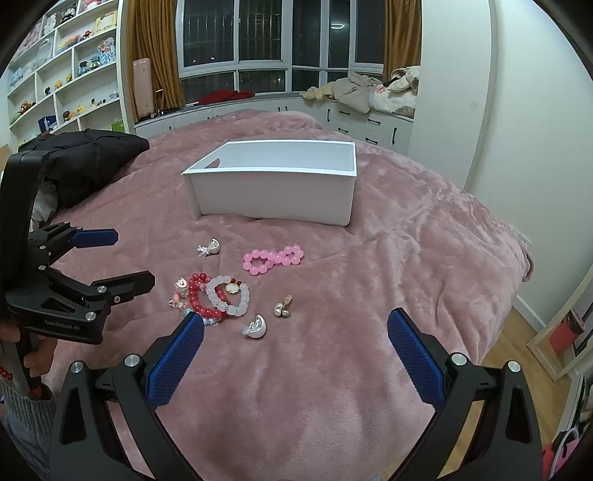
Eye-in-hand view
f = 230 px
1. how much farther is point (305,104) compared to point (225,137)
About 1301mm further away.
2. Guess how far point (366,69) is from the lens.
It's roughly 1821mm from the lens.
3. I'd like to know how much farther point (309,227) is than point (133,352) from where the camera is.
Point (309,227) is farther by 182mm.
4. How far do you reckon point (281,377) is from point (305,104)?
Estimated: 2478mm.
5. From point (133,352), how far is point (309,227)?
Just about 299mm.
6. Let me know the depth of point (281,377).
169mm or so.
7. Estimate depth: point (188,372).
169mm or so.
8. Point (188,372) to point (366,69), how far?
approx 2753mm
